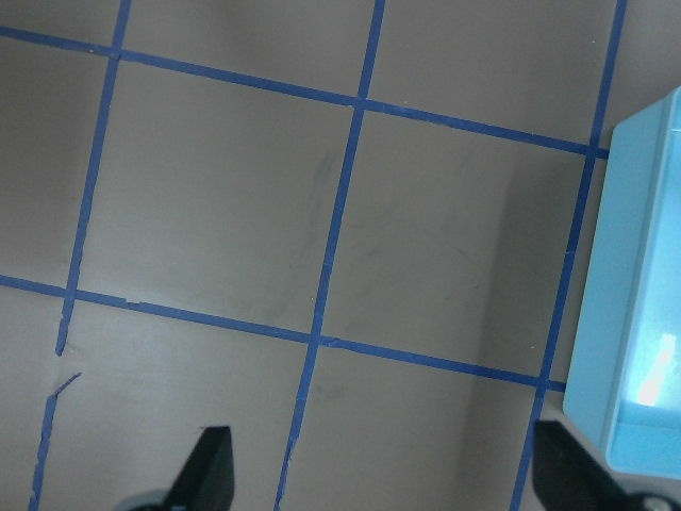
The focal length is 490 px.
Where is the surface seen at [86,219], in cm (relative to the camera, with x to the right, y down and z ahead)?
(-25.3, -3.5, 48.9)

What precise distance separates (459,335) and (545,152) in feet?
0.666

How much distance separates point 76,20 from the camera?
0.479 metres

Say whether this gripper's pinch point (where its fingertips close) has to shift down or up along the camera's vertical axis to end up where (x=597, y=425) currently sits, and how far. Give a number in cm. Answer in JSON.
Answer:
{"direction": "down", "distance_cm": 9.2}

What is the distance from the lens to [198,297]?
19.52 inches

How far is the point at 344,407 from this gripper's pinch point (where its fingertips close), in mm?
358

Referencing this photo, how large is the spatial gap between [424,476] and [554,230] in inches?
11.21

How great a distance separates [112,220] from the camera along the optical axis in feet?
1.607

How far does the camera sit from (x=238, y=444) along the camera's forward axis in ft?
1.656

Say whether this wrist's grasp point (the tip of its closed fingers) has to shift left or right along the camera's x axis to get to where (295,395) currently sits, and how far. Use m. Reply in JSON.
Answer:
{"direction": "left", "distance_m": 0.060}

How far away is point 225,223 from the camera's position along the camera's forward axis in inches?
19.39

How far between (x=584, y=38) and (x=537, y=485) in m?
0.484

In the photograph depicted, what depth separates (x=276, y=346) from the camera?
500mm

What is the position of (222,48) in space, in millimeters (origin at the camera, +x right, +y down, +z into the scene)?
(-117, -202, 483)

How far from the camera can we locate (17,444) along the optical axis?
0.501 metres

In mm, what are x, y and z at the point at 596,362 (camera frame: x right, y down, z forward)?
(232, 98, 453)

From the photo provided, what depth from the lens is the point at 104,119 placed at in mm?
484

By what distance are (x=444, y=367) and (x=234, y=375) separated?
21.3 cm

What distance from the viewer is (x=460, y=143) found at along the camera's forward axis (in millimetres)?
493

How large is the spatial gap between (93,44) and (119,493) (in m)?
0.451

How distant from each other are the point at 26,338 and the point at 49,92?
24.5 centimetres

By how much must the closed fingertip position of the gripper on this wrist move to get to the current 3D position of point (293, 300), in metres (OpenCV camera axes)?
(-0.062, -0.012, 0.338)
